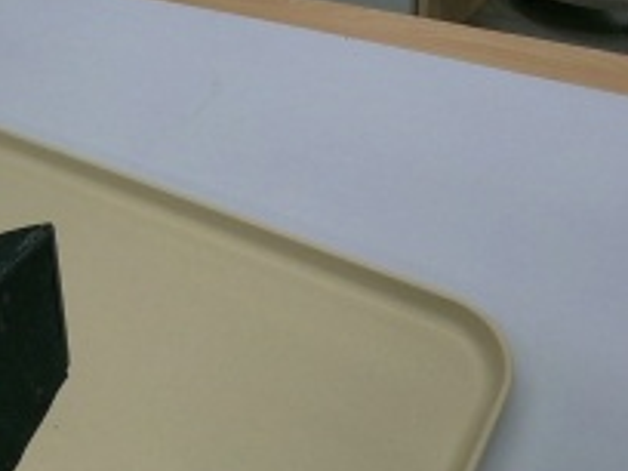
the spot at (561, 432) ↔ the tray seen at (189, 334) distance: 146 mm.
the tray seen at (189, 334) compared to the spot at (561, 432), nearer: The spot at (561, 432).
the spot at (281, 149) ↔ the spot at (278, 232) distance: 86 mm.
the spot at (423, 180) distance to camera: 350 mm.
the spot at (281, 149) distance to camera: 376 mm.
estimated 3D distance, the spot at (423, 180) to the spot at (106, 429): 197 mm.
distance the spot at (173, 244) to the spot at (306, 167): 87 mm.
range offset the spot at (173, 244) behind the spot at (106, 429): 72 mm.
